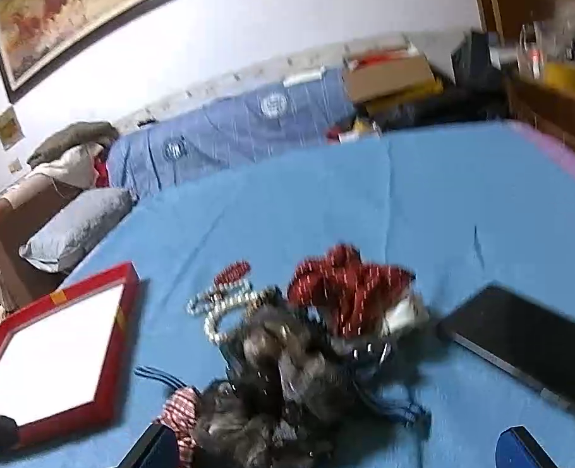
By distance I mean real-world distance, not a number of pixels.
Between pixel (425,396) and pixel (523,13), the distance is 58 inches.
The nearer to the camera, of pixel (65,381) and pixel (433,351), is pixel (433,351).
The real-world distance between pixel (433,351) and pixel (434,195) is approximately 11 inches.
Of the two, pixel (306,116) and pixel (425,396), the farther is pixel (306,116).
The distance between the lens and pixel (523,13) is 42 inches.
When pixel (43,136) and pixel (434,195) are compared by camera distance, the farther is pixel (43,136).
